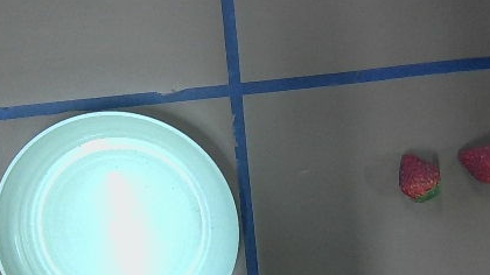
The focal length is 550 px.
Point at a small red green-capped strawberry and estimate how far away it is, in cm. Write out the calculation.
Pixel: (419, 175)
Opposite edges: (420, 159), (420, 202)
Size in the image = 202 - 159 = 43 px
Actual size ≈ 3.5 cm
Depth = focal length · actual size / size in the image = 550 · 3.5 / 43 = 44.8 cm
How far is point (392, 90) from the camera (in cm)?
44.4
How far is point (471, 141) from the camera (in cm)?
45.2
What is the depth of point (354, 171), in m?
0.455
